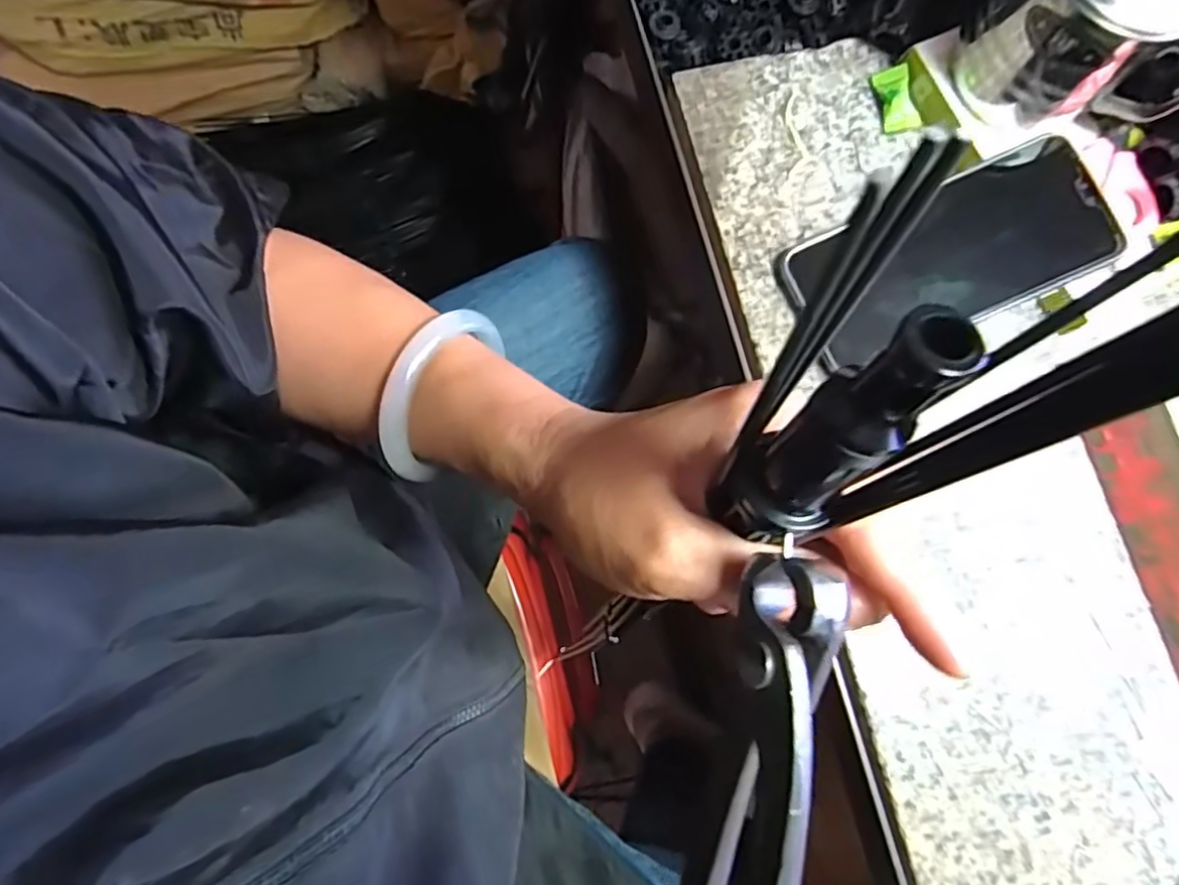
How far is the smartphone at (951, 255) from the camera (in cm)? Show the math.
Opposite edges: (793, 309), (1089, 178)
Physical size across the view ~ 16.8 cm
Size in pixels = sqrt((1089 - 793)**2 + (309 - 178)**2) = 324 px
Focal length ~ 660 px
Depth = focal length * physical size / size in pixels = 660 * 16.8 / 324 = 34.2 cm
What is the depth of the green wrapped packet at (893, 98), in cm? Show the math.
Opposite edges: (886, 68), (904, 133)
Physical size across the view ~ 3.8 cm
Size in pixels = sqrt((904 - 886)**2 + (133 - 68)**2) = 67 px
Depth = focal length * physical size / size in pixels = 660 * 3.8 / 67 = 37.4 cm
